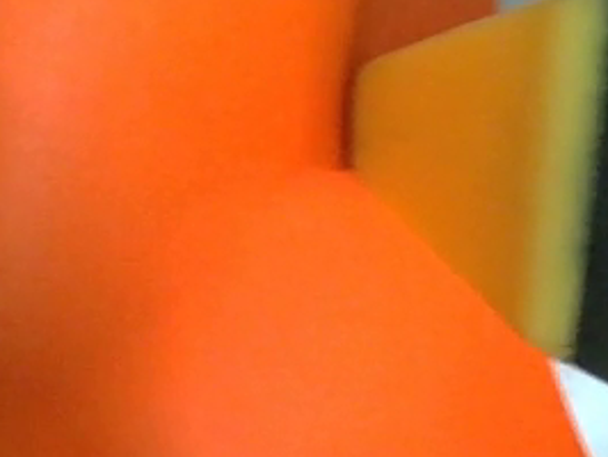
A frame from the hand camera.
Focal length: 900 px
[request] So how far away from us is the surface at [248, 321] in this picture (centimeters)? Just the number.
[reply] 10.7
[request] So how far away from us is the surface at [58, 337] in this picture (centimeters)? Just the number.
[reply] 9.3
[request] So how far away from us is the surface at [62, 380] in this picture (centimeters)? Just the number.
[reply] 9.3
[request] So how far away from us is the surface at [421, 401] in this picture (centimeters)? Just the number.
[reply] 12.3
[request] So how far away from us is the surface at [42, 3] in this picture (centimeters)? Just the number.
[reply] 9.4
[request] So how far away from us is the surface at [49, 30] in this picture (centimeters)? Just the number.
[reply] 9.4
